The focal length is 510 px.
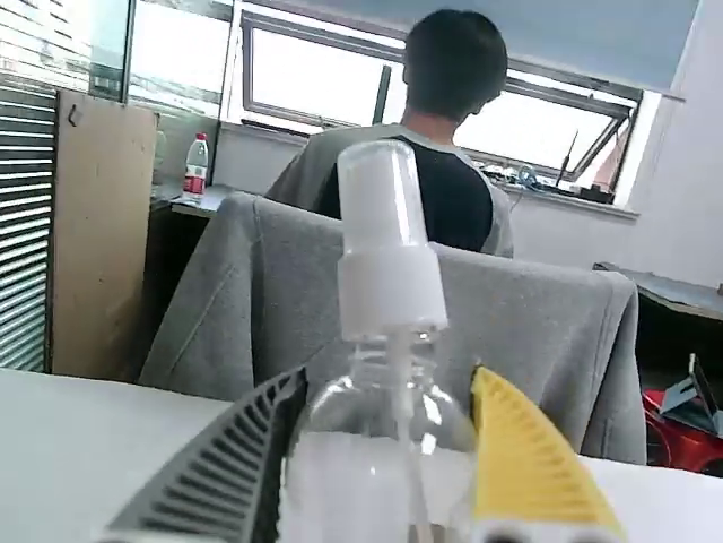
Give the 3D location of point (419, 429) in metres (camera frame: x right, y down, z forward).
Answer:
(0.011, 0.030, 0.098)

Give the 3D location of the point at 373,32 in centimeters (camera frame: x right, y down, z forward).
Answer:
(4.1, -95.3, 202.9)

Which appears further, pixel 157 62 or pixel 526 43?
pixel 526 43

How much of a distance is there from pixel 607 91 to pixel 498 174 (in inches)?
22.61

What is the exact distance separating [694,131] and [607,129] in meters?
0.34

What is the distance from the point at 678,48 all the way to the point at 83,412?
247.3 cm

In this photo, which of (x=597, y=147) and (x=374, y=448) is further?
(x=597, y=147)

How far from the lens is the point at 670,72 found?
2.10 m

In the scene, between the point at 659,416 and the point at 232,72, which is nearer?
the point at 659,416

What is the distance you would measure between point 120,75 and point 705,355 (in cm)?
212.4

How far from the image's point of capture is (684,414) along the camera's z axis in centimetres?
135.7

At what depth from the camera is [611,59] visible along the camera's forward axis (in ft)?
6.92

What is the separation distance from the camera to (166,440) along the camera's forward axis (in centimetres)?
41.9

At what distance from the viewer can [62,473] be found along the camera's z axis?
360mm

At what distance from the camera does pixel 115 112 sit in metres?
1.04

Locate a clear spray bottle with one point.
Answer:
[390, 458]

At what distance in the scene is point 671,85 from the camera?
2123 millimetres

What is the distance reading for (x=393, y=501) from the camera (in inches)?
3.64
